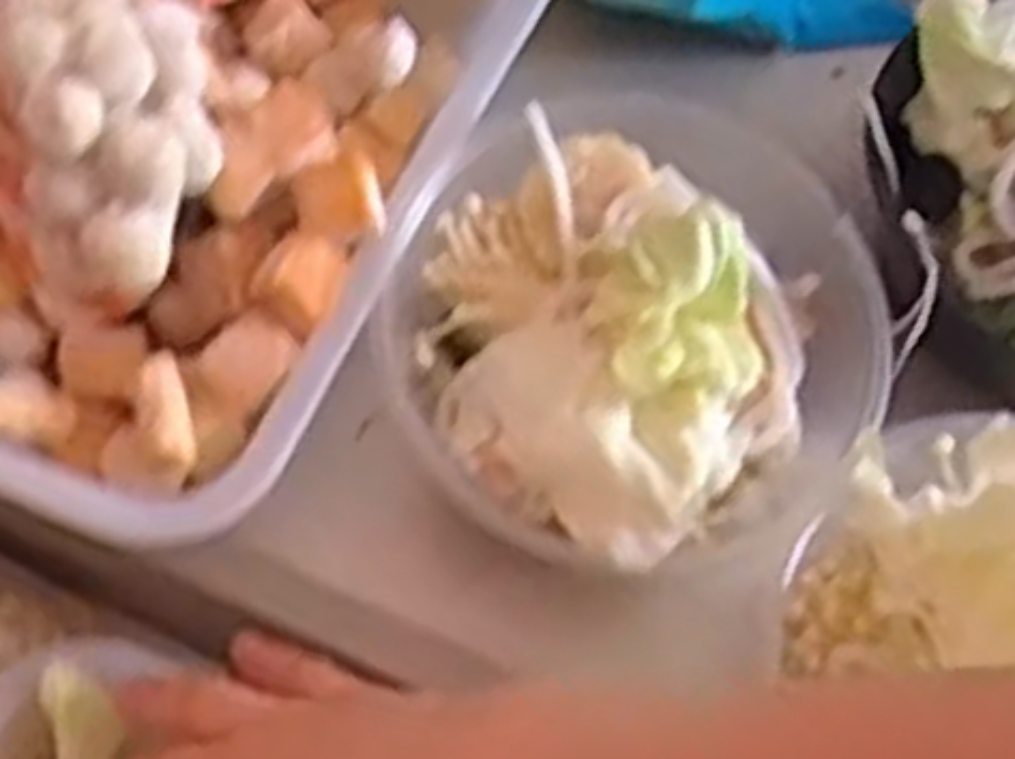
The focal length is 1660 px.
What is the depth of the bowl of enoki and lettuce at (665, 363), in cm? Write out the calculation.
Opposite edges: (375, 333), (892, 333)
Real size ~ 17.3 cm
Apparent size = 892 - 375 = 517 px
Distance = focal length * real size / apparent size = 1660 * 17.3 / 517 = 55.5 cm
